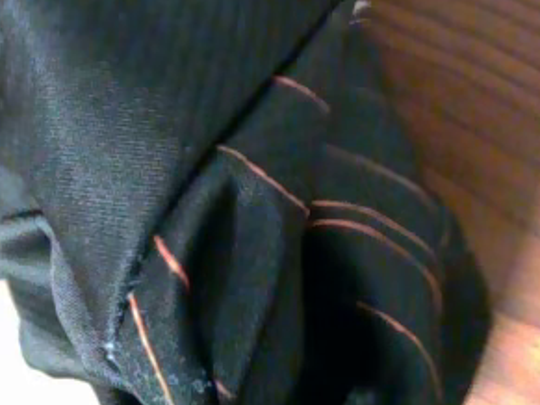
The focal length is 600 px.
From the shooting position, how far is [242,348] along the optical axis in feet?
0.281

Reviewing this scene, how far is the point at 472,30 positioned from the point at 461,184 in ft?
0.148

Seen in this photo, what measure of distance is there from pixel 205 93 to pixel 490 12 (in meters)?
0.101

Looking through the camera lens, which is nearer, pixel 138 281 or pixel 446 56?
pixel 138 281

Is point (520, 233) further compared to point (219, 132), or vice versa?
point (520, 233)

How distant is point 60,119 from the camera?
110 mm

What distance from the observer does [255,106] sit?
0.115 metres

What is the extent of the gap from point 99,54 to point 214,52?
0.077 ft

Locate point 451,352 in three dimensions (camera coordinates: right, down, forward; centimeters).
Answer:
(5.4, 4.5, 18.7)

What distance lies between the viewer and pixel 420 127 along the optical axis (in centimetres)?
18.4

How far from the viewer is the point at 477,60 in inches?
6.90

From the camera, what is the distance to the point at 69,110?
4.33 inches

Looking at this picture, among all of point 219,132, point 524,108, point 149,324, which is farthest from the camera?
point 524,108

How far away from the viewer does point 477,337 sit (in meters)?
0.192

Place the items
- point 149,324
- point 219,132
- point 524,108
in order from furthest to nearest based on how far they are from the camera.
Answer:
point 524,108, point 219,132, point 149,324

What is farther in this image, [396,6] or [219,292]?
[396,6]

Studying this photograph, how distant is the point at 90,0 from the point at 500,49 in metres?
0.113

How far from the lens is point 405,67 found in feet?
0.594

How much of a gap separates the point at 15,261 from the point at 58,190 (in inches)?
3.57

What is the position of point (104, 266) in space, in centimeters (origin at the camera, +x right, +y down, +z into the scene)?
(-2.6, 1.0, 9.4)

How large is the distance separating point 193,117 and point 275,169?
17mm

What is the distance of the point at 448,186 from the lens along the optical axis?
186 mm

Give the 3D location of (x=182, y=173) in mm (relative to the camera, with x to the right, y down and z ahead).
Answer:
(-14, -5, 98)
